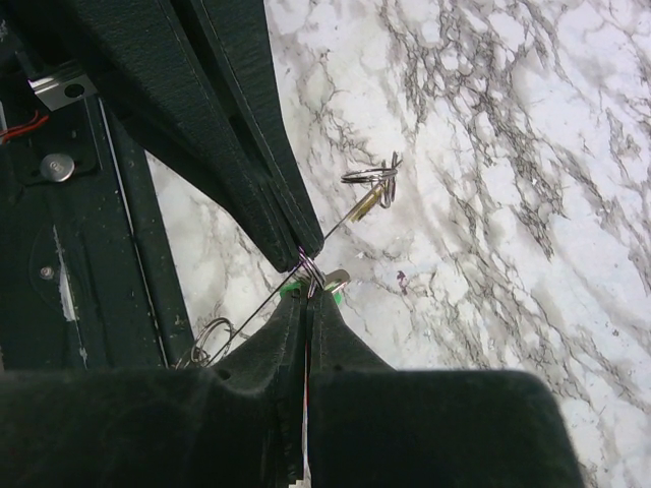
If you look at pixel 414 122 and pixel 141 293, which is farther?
pixel 414 122

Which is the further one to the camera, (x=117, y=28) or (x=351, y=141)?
(x=351, y=141)

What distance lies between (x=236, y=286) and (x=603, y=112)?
486 mm

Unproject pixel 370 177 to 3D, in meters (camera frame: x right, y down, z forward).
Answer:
(0.044, -0.073, 0.419)

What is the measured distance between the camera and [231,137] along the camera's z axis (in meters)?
0.102

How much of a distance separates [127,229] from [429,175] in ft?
1.029

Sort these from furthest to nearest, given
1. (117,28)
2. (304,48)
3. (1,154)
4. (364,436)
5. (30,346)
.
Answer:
1. (304,48)
2. (1,154)
3. (30,346)
4. (117,28)
5. (364,436)

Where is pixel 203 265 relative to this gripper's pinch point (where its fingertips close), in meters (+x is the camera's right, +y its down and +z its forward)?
(-0.114, -0.001, 0.233)

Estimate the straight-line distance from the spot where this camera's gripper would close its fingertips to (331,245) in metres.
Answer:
0.254

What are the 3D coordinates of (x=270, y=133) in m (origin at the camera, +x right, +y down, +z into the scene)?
(-0.016, -0.030, 0.106)

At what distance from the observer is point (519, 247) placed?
43.0cm

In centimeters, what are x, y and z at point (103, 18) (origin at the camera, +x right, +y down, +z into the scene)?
(-4.6, -4.6, 8.0)

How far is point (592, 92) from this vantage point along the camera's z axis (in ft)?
1.612

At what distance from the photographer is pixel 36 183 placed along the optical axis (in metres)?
0.372

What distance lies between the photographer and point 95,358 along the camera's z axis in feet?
1.149

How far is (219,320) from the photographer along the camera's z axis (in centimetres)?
37.2

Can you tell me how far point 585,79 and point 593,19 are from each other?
0.096 meters

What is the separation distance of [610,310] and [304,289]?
1.417ft

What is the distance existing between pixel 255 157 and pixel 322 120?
0.341 m

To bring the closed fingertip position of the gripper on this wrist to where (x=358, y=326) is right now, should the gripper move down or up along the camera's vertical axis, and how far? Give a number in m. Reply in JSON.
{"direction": "down", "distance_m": 0.058}

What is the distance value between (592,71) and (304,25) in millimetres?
366

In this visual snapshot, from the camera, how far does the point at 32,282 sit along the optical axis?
1.166ft

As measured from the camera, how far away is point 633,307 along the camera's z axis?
0.434 metres

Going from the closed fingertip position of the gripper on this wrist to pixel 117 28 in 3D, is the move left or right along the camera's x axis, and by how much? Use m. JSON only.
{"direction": "left", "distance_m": 0.038}

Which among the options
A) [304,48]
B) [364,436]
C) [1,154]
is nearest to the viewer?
[364,436]

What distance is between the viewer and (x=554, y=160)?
46.1 cm
